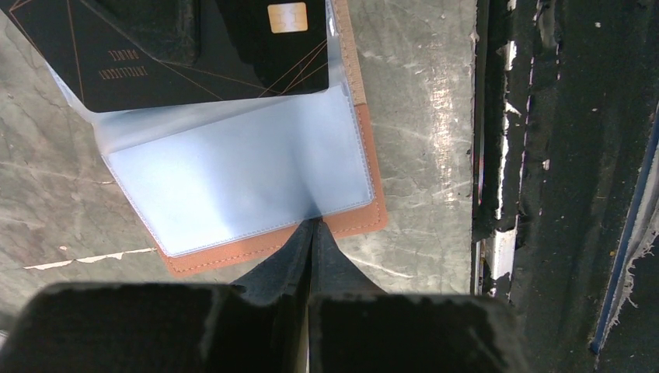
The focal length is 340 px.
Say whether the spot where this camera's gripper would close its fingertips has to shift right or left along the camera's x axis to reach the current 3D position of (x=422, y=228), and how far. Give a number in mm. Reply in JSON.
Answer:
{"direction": "right", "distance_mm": 50}

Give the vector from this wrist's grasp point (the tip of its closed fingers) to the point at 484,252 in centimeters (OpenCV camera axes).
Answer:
(8.3, 1.4, 1.5)

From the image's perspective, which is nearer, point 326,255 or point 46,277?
point 326,255

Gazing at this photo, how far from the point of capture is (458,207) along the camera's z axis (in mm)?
153

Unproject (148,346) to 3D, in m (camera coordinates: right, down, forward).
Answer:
(-0.016, 0.014, 0.030)

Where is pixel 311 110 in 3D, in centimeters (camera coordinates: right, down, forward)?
(-0.6, -2.8, 12.3)

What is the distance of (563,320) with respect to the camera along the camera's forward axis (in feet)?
0.603

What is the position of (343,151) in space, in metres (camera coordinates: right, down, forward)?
(0.006, -0.014, 0.132)

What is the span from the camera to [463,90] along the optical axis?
0.129 m

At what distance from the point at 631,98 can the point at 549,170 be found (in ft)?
0.127

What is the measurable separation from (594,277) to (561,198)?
0.056m

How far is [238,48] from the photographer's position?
3.93 inches

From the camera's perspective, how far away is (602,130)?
0.446 feet

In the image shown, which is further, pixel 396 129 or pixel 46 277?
pixel 46 277

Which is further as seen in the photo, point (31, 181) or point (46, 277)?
point (46, 277)

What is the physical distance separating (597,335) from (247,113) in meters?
0.221

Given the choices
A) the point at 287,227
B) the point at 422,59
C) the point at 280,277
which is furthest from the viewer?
the point at 287,227

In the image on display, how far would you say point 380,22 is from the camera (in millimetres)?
118

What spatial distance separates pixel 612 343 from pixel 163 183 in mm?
248

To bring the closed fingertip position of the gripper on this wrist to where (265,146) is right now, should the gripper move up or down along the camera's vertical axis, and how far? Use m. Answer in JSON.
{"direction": "up", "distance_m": 0.033}

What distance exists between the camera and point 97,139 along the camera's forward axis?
125 millimetres

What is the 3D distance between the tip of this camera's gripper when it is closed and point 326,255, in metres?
0.049

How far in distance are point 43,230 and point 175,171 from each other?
82 millimetres

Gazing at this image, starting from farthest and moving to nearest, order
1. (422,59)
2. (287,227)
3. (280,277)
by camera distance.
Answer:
(287,227) > (422,59) > (280,277)

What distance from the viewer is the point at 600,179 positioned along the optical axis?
5.74 inches

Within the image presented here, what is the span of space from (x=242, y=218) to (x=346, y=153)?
5.2cm

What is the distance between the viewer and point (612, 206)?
15.2 cm
